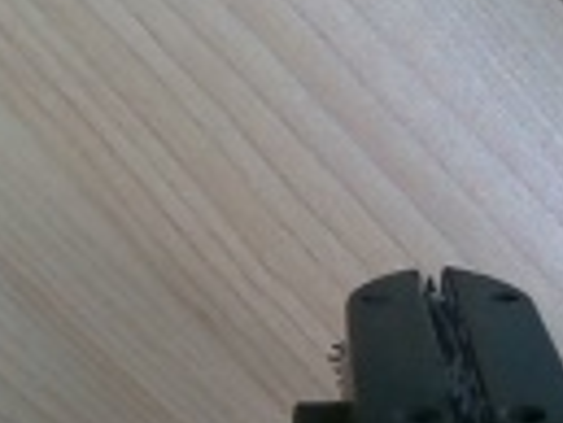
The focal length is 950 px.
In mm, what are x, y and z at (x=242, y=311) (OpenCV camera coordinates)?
(-9, 24, 221)

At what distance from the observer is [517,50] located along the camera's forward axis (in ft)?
0.725

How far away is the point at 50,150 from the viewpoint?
0.756 ft

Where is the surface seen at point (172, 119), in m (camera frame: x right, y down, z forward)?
(-0.025, -0.021, 0.228)

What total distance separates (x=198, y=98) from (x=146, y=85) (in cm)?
1.3

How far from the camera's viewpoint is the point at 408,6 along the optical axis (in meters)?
0.225

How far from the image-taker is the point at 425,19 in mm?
224

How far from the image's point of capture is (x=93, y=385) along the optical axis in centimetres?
22.3

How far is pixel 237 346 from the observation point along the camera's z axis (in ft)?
0.722

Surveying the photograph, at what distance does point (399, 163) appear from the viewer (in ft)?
0.725

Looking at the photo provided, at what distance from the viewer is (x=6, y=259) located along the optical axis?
229 mm

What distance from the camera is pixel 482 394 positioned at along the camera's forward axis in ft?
0.289

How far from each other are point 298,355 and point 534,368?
0.131 metres

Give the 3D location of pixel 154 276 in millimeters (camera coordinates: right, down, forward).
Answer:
(-29, 16, 224)

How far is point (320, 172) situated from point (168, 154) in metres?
0.036

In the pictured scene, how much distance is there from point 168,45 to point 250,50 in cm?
2.0

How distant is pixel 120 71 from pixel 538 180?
10.2 cm
